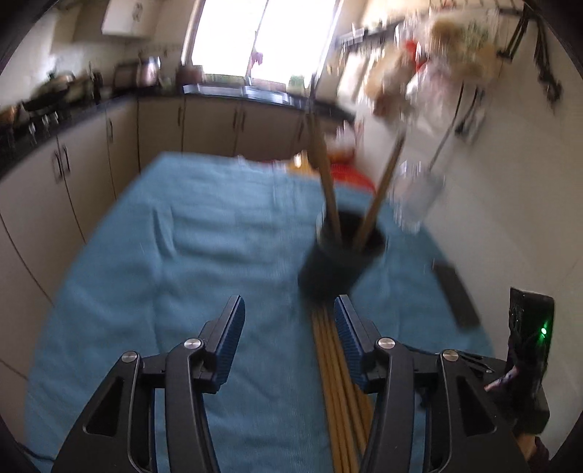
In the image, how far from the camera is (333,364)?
0.704ft

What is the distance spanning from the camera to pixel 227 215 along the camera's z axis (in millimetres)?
357

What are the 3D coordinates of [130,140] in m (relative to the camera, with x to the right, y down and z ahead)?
(-1.043, -0.667, 1.083)

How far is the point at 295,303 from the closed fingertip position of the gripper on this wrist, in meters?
0.144

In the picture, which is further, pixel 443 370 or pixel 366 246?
pixel 366 246

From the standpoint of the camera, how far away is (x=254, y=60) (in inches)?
48.32

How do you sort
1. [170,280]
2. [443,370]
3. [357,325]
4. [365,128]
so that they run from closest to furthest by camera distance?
[443,370]
[357,325]
[170,280]
[365,128]

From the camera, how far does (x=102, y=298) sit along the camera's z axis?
18.7cm

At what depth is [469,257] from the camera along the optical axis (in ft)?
1.563

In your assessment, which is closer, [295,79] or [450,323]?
[450,323]

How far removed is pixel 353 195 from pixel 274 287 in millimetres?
367

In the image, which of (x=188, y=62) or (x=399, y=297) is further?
(x=188, y=62)

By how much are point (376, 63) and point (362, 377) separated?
4.885ft

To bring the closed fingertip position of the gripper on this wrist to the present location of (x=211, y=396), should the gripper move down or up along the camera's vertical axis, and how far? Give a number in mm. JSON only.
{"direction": "down", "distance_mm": 107}

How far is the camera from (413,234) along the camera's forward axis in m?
0.489

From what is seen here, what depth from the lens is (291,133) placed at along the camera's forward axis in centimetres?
131.0

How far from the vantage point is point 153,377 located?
0.060 m

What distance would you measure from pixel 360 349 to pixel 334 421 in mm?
162

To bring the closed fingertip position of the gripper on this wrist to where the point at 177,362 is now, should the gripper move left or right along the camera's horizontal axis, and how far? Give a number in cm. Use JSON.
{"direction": "left", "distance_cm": 3.9}

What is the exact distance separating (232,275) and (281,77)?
1.927m

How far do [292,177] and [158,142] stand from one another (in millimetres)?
1256

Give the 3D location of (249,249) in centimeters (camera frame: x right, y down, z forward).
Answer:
(-5.8, 1.0, 31.5)

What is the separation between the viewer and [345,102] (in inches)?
54.48

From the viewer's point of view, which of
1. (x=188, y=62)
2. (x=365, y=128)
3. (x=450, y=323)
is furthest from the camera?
(x=188, y=62)

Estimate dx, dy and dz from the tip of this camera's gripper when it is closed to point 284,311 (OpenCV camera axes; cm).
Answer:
(-0.7, 4.6, 12.5)

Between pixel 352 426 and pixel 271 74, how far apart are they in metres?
2.119

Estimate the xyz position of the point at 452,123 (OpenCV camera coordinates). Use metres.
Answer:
(0.527, -0.385, 0.506)
